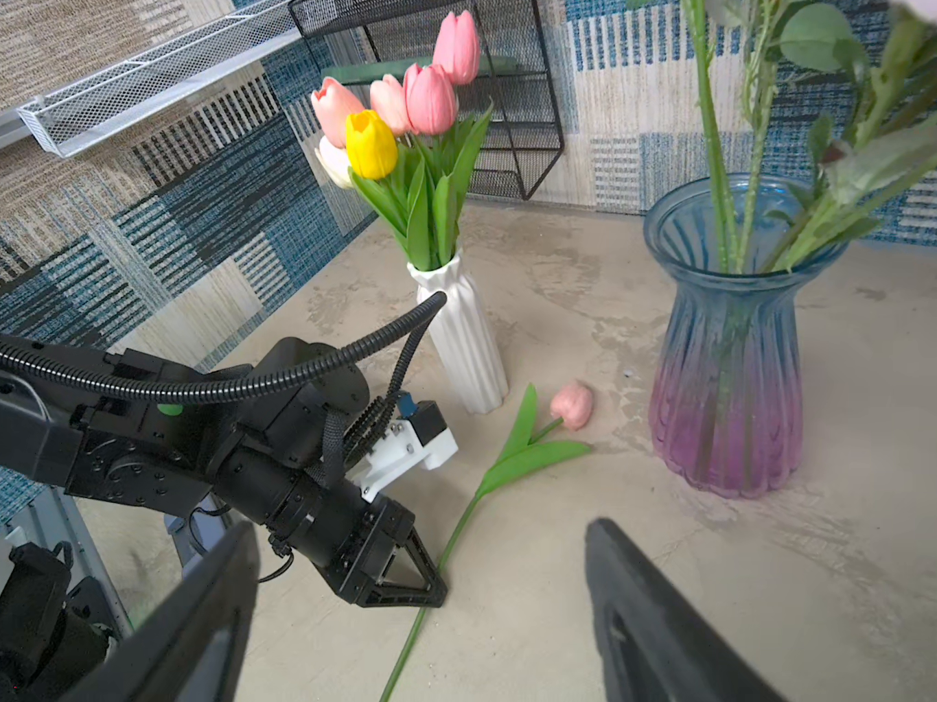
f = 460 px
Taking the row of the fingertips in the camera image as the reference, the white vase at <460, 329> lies above it.
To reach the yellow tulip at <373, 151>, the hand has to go left.
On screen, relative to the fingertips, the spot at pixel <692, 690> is lower.
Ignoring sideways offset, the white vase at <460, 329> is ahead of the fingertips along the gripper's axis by 12.4 inches.
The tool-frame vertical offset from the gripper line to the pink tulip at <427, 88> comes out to 2.4 inches up.
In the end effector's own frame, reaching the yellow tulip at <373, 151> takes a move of 1.4 inches left, 1.0 inches up and 10.0 inches forward.
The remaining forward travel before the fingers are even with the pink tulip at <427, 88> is 10.9 inches.
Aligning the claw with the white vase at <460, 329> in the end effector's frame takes 1.3 inches right and 5.5 inches down.
